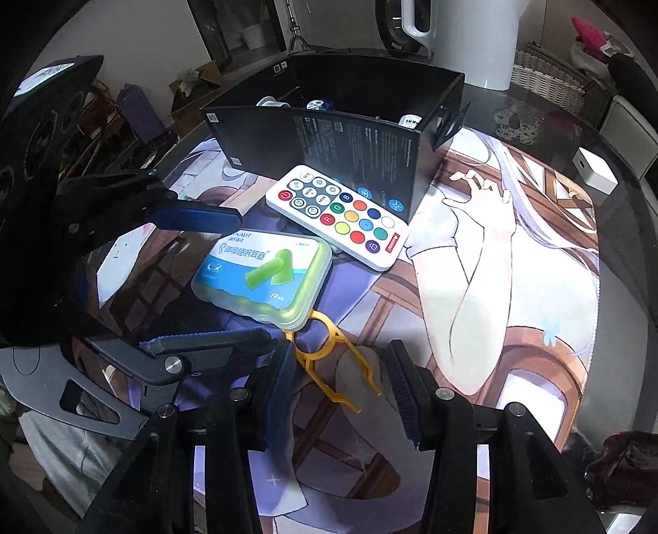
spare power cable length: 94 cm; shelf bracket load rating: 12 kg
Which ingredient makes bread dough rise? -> Yeast
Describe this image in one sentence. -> A wrist-camera view of black gripper jaws over a dark tabletop with an anime-print mat, holding a black box, a white remote with colourful buttons, a small plastic case and a yellow plastic piece.
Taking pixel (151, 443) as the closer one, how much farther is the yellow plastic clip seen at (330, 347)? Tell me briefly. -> Close to 0.084 m.
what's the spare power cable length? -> 94 cm
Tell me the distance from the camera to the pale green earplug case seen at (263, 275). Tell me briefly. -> Depth: 0.124 m.
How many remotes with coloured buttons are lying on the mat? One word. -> One
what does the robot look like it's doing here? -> It seems to be picking up small items from the table, possibly to put them in the black box.
